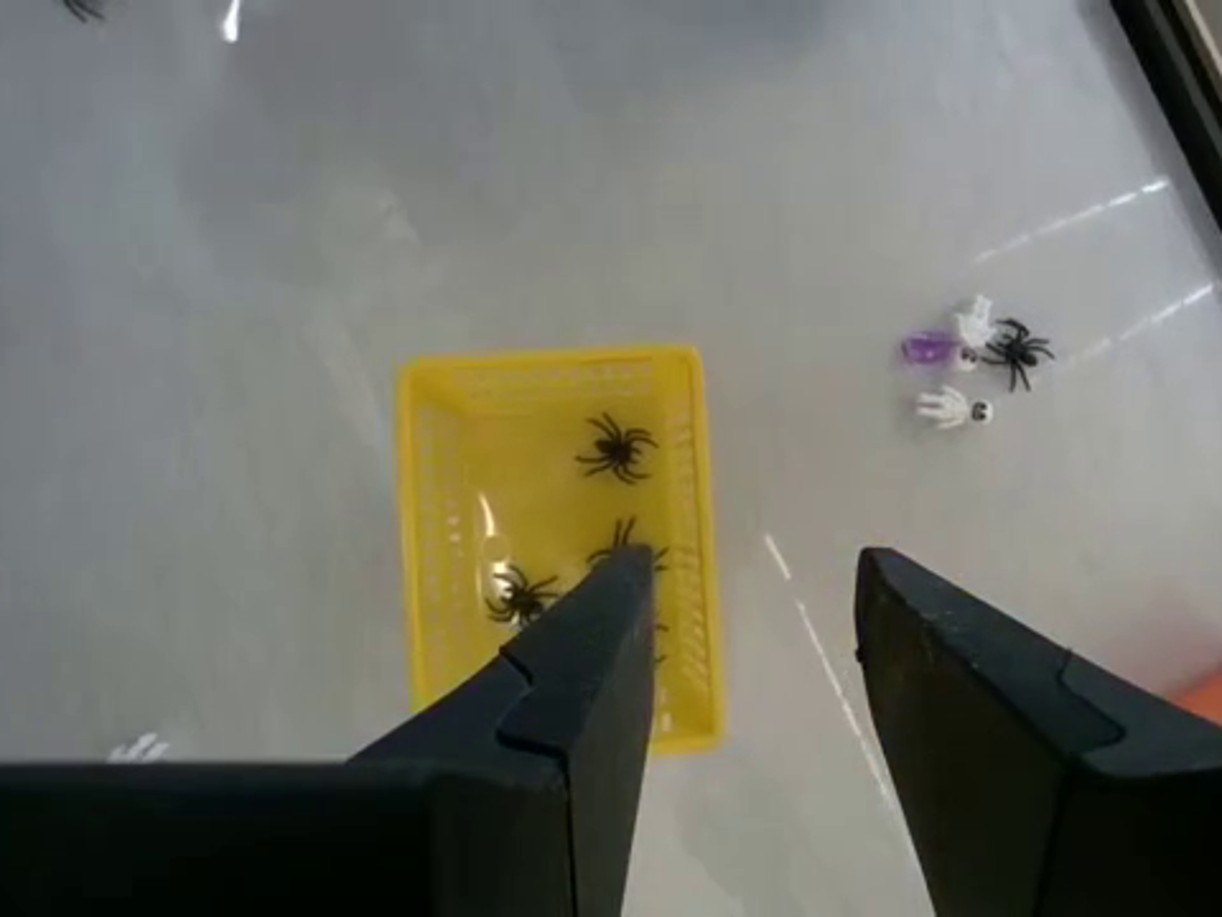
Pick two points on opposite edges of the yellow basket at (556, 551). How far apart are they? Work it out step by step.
True size ≈ 11.3 cm
Edges: (403, 563), (713, 546)
Size in the image = √((713 − 403)² + (563 − 546)²) = 310 px
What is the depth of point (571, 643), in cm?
7.7
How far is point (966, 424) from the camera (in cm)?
37.7
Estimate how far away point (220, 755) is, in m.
0.342
